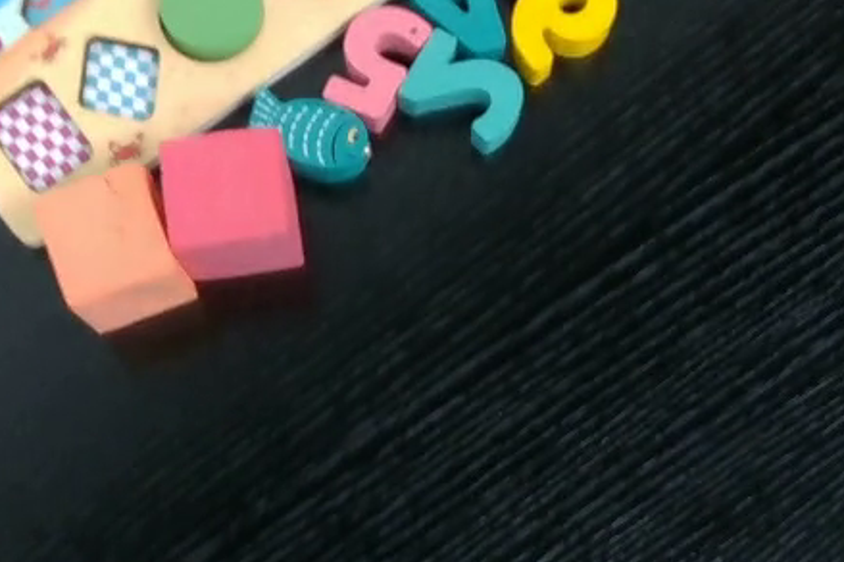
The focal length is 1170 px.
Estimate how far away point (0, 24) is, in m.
0.402
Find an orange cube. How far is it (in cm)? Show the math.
Position in the image: (114, 249)
Edge pixels: (88, 178), (140, 321)
Size in pixels = √((140 − 88)² + (321 − 178)²) = 152 px
Actual size ≈ 4.7 cm
Depth = focal length × actual size / size in pixels = 1170 × 4.7 / 152 = 36.2 cm
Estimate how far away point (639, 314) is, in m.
0.372
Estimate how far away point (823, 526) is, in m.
0.356
